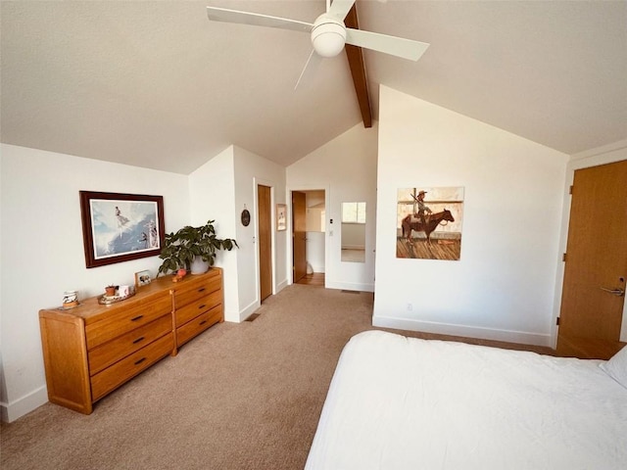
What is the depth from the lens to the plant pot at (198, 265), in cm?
305.7
